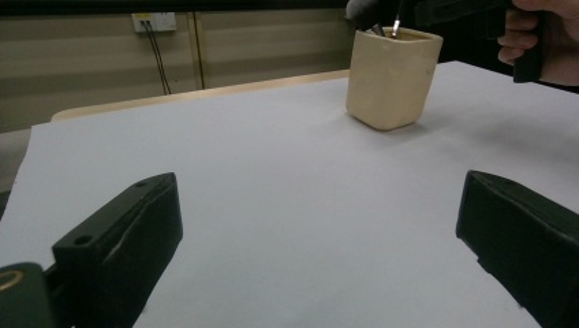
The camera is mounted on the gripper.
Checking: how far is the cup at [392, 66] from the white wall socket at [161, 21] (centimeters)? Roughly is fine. Around 125 cm
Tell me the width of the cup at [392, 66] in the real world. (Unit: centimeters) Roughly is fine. Around 9 cm
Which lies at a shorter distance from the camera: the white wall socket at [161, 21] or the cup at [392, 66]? The cup
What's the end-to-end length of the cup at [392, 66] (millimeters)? Around 133 mm
